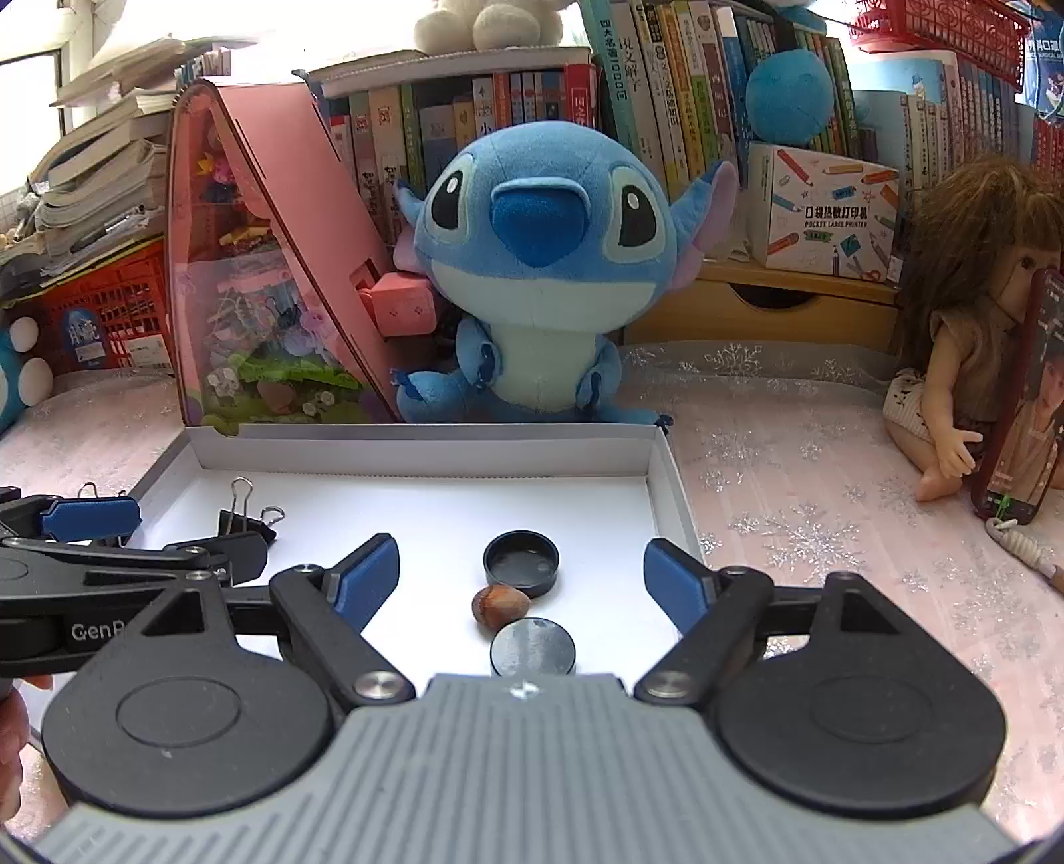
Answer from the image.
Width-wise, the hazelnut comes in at 2.2 cm.
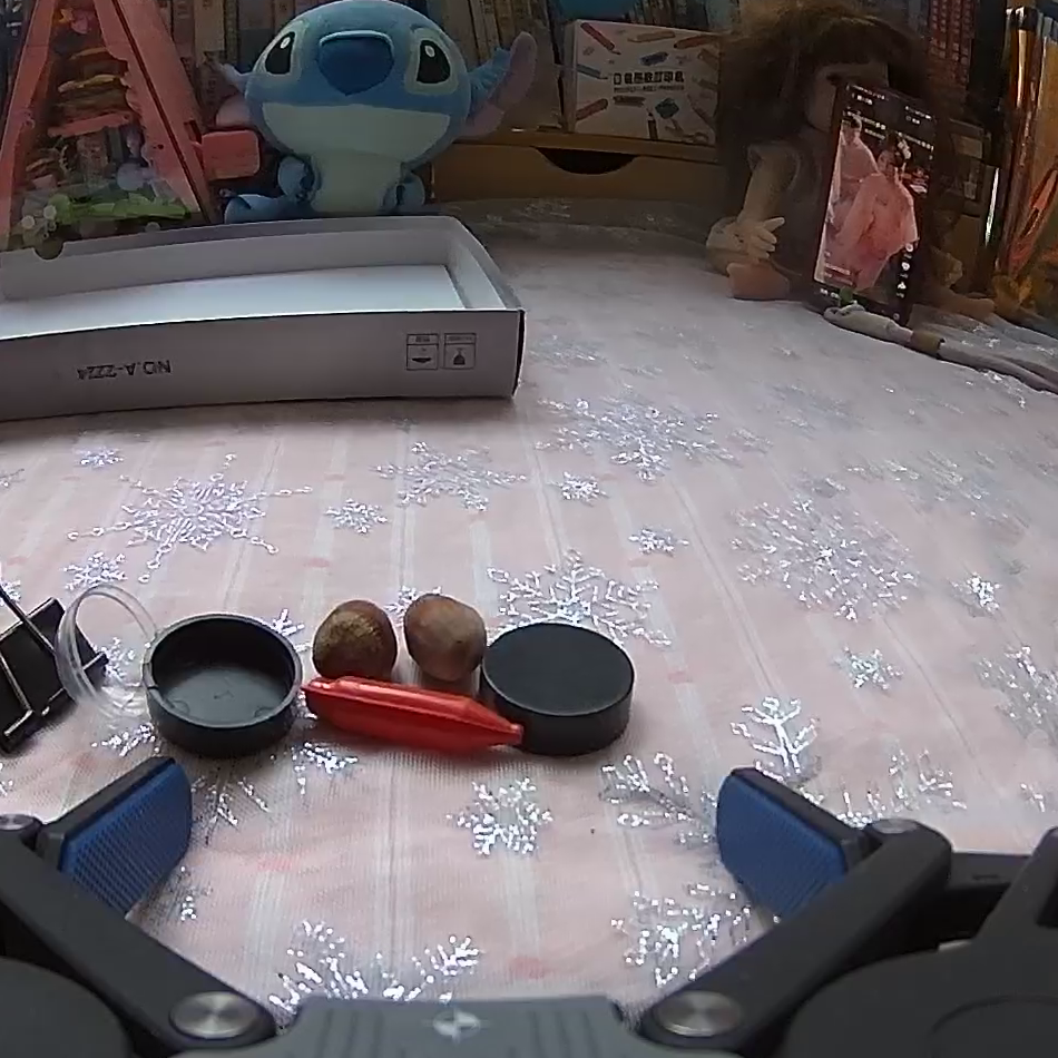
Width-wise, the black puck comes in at 3.2 cm.
